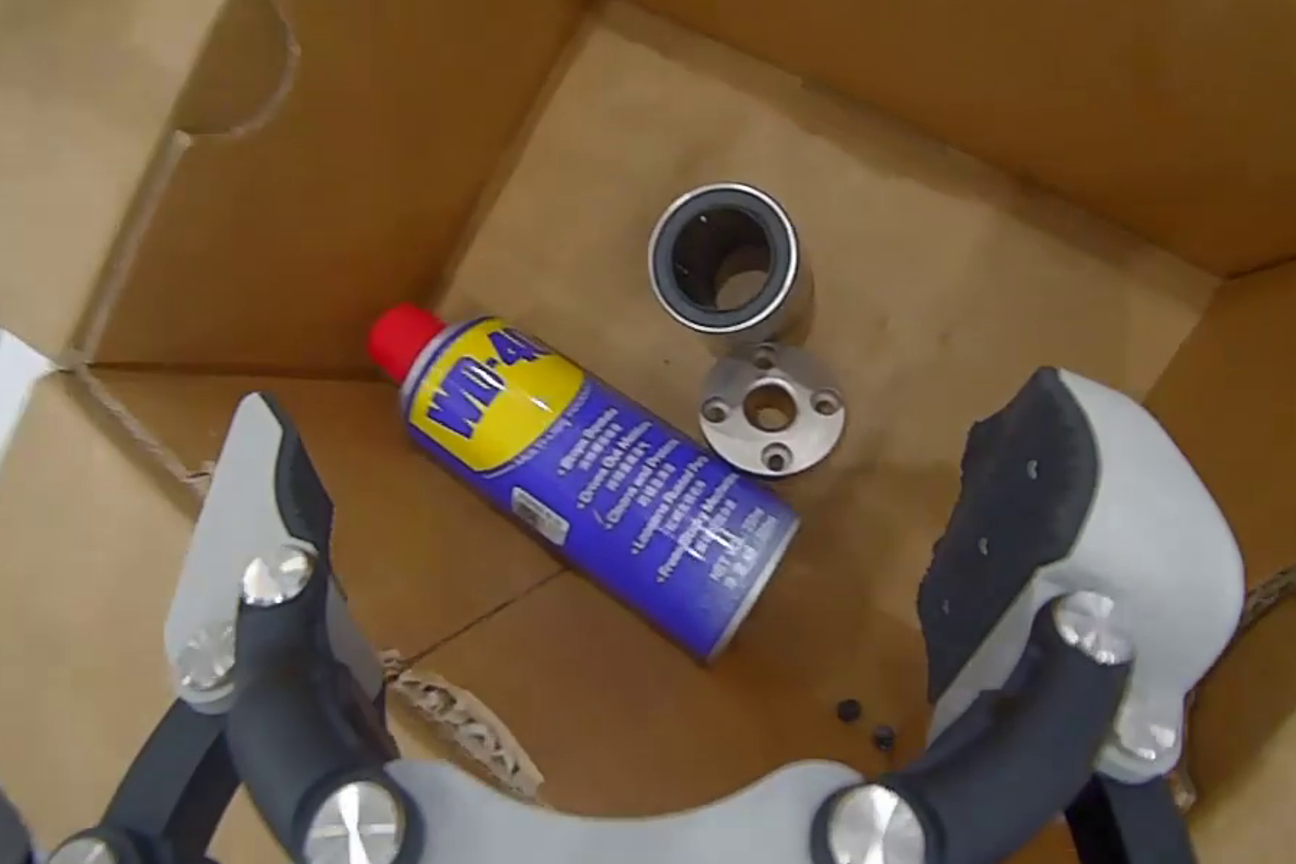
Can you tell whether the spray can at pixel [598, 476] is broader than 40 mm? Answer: Yep.
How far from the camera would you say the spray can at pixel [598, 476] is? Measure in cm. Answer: 24.6 cm.
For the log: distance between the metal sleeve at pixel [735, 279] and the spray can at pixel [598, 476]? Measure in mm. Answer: 103 mm.
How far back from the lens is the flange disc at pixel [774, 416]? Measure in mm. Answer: 275 mm.
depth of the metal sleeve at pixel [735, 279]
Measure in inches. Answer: 11.4 in.
